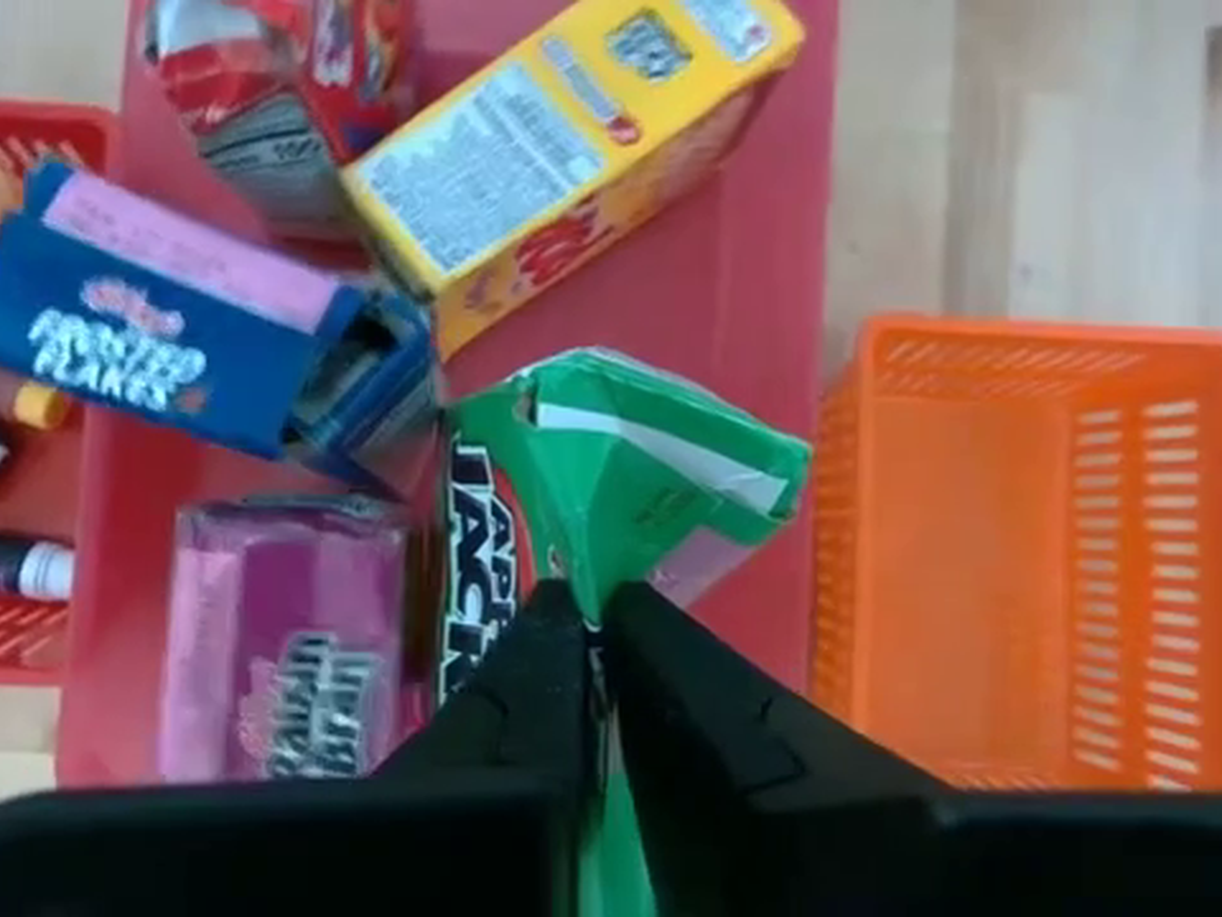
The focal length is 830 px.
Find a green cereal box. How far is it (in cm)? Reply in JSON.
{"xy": [602, 523], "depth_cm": 9.9}
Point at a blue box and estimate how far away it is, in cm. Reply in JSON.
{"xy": [194, 317], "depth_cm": 14.4}
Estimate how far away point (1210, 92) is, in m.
0.291
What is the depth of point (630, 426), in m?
0.100
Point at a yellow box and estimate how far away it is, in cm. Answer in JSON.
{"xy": [563, 128], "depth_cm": 20.1}
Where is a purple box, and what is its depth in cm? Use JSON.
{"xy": [296, 638], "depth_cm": 14.9}
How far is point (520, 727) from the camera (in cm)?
6.6
